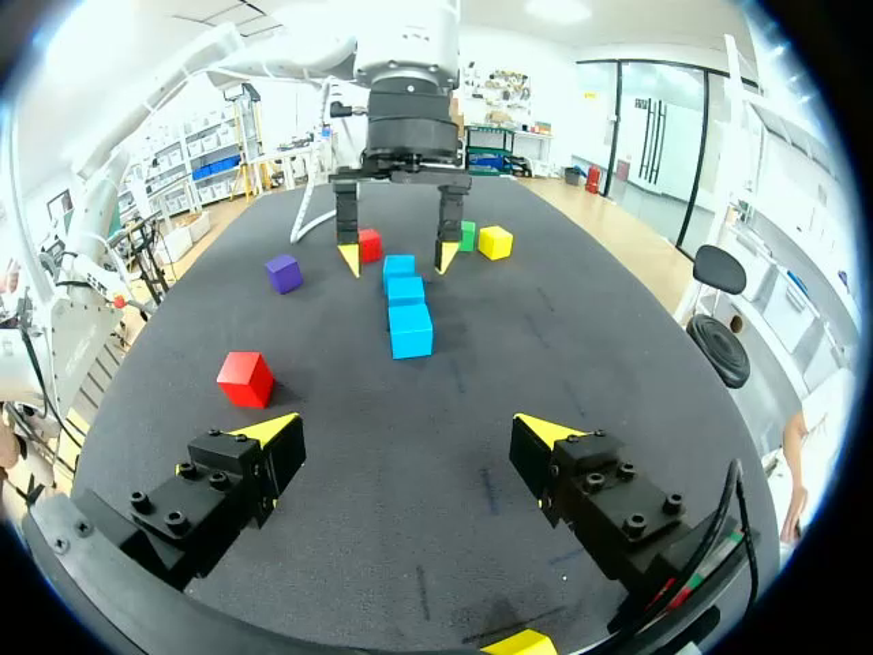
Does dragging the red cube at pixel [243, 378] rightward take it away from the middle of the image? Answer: no
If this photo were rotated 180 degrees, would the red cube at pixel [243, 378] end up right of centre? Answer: yes
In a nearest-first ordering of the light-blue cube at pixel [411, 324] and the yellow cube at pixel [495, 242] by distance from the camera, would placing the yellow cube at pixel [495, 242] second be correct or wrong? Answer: correct
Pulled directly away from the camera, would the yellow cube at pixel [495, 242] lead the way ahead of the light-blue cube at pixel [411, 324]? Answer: yes
